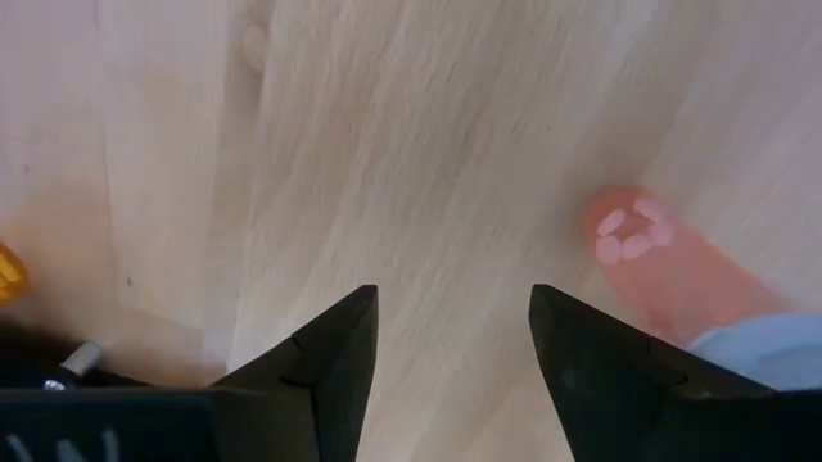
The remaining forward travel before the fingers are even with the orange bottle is 92 millimetres.
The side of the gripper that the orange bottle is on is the left.
